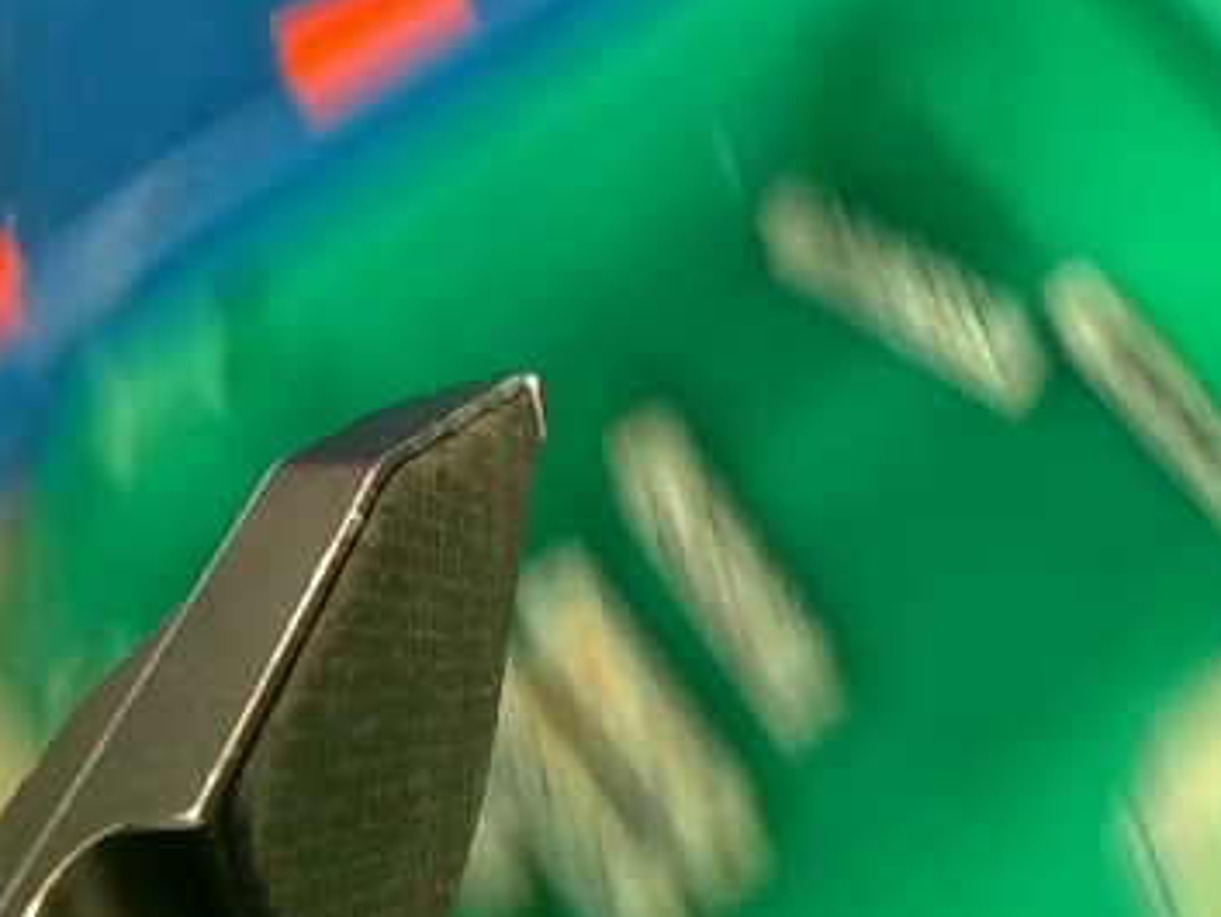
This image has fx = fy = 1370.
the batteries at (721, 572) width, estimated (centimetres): 1.5
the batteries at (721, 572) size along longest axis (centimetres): 5.4
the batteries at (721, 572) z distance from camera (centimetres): 20.3
